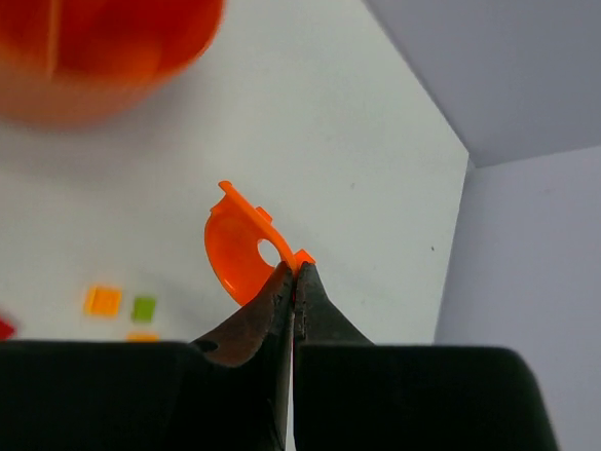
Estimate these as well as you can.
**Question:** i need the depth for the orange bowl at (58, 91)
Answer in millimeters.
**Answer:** ~157 millimeters

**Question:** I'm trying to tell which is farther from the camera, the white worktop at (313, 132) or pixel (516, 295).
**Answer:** Pixel (516, 295)

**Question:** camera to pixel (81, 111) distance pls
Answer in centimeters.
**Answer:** ~18.7 centimeters

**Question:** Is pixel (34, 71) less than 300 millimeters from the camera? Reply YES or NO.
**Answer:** YES

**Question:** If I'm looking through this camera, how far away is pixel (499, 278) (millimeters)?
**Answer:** ~519 millimeters

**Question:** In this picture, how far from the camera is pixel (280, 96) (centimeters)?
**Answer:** ~35.0 centimeters

